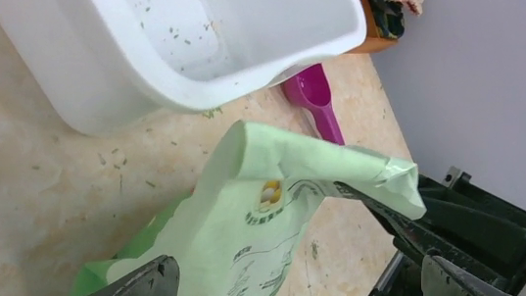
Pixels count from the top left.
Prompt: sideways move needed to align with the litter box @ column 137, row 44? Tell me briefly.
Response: That's 8.3 centimeters left.

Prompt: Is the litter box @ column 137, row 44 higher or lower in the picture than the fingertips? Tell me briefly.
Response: The litter box @ column 137, row 44 is higher in the picture.

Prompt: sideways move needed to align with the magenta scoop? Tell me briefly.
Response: That's 1.1 centimeters right.

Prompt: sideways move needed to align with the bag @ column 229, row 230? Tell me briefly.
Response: That's 3.3 centimeters left.

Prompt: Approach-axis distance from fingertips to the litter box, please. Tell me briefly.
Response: I'd say 12.2 centimeters.

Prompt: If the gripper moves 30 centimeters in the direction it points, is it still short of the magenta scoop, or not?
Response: yes

